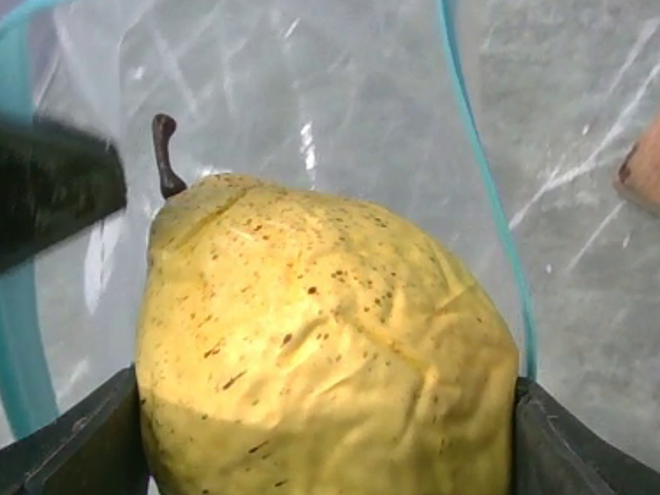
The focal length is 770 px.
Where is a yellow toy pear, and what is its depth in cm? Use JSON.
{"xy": [326, 388], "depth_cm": 11.5}
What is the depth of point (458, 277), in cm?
13.4
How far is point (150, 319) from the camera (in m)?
0.133
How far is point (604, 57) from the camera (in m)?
0.304
